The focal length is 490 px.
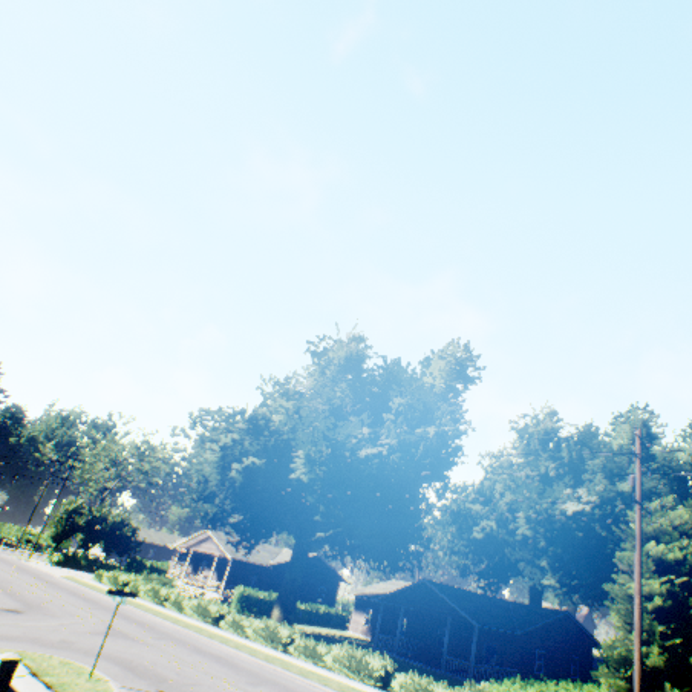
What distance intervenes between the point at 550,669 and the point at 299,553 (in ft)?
68.9

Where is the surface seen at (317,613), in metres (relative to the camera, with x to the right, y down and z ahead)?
(-2.75, 27.72, 48.26)

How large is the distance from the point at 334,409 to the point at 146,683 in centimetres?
2314

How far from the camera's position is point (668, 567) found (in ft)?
82.9

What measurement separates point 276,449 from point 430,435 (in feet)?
37.0

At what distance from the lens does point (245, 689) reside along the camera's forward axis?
1720 cm

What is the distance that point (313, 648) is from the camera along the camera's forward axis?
25352 mm

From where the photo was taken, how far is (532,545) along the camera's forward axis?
153 feet

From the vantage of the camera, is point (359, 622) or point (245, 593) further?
point (359, 622)

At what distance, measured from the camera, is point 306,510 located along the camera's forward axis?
111ft

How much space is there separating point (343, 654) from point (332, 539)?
9.05 metres

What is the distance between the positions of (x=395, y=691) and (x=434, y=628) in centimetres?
2071

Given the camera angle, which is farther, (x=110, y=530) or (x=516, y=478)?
(x=110, y=530)

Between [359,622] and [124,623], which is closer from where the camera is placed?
[124,623]

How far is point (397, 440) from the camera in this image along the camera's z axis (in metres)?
30.8

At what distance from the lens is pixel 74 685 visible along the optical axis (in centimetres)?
1382

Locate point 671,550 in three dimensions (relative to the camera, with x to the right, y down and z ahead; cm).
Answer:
(2081, 1327, 2825)

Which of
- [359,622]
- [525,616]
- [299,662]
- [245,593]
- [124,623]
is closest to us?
[299,662]

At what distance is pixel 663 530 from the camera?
28775 mm

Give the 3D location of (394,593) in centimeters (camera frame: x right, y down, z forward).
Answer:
(393, 2005, 3721)

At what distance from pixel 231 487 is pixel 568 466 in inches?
1364

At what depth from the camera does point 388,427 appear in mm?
31365

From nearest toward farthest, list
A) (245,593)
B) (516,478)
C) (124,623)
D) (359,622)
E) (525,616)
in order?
(124,623) → (525,616) → (245,593) → (359,622) → (516,478)
